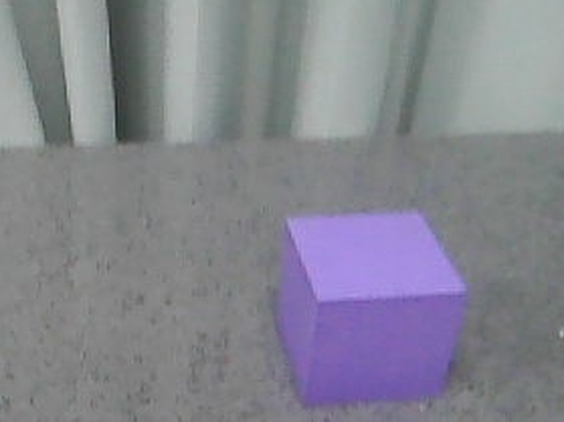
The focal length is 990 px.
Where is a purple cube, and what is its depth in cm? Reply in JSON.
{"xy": [372, 291], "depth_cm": 39.3}
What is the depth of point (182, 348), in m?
0.46
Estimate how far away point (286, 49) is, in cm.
62.4
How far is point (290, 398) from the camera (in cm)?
42.9
